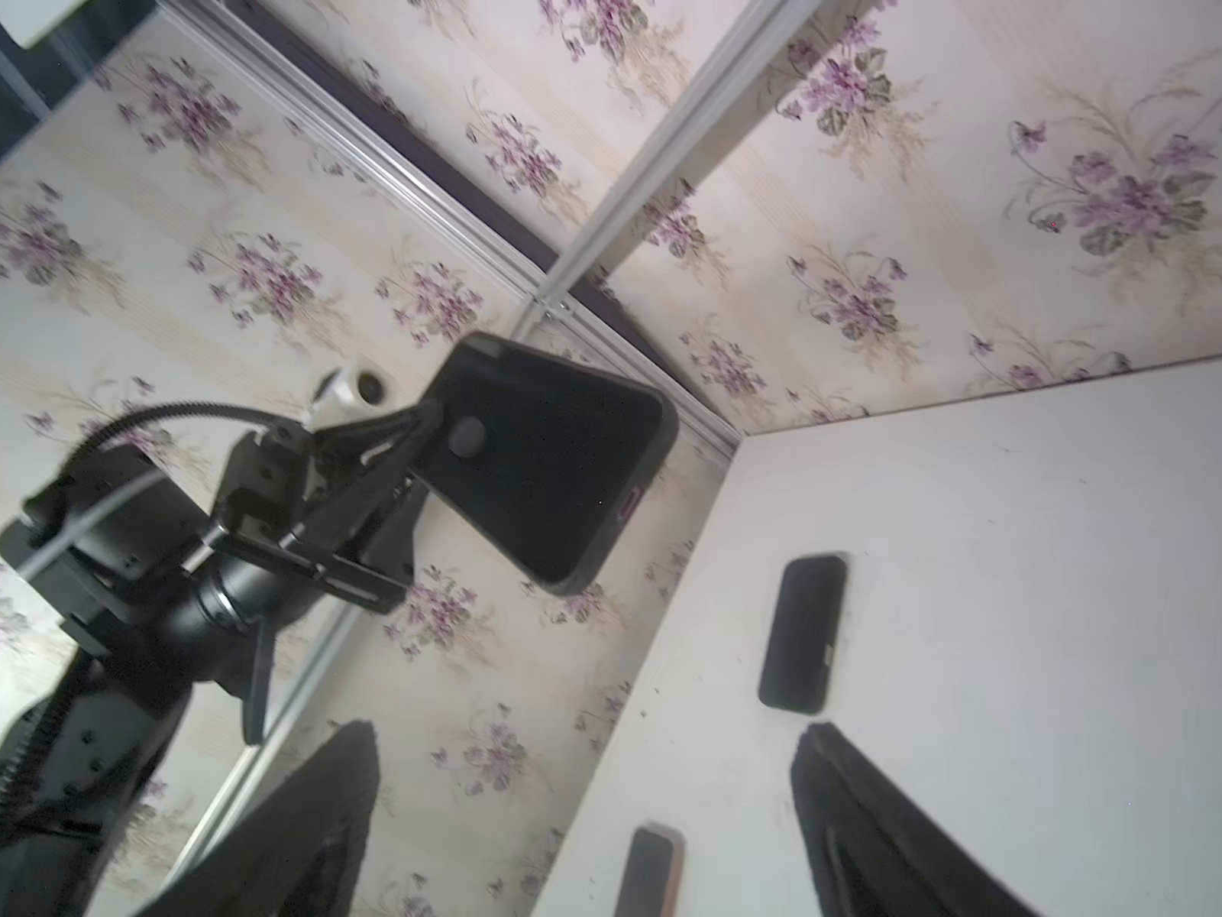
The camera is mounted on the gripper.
If you numbered the black phone at (812, 587) and the rectangular phone at (547, 479) from right to left, which would get number 1: the black phone at (812, 587) or the rectangular phone at (547, 479)? Answer: The black phone
If a person looks straight into the lens, is the black phone at (812, 587) on their right side relative to the rectangular phone at (547, 479)? Answer: No
